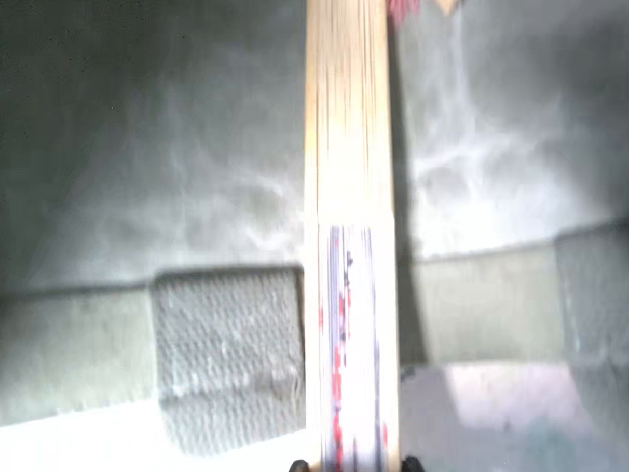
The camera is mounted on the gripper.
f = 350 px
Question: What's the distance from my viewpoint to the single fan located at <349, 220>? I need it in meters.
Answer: From the lens, the single fan located at <349, 220> is about 0.086 meters away.

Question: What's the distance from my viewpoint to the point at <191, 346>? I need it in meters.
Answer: From the lens, the point at <191, 346> is about 0.103 meters away.

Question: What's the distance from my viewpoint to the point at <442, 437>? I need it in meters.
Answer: From the lens, the point at <442, 437> is about 0.097 meters away.

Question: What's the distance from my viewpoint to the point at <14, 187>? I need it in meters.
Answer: From the lens, the point at <14, 187> is about 0.103 meters away.

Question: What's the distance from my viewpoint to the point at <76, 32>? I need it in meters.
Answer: From the lens, the point at <76, 32> is about 0.113 meters away.

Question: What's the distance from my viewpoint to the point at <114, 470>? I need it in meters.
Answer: From the lens, the point at <114, 470> is about 0.129 meters away.

